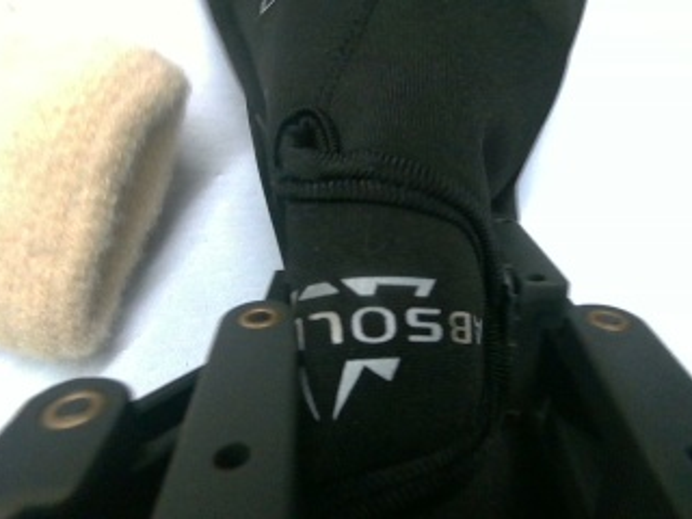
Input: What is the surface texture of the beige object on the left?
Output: Soft and fuzzy
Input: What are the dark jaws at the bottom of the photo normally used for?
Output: Gripping and picking up objects
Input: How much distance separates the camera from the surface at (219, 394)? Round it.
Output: 6 centimetres.
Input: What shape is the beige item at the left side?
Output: The part in view is blocky with rounded corners.
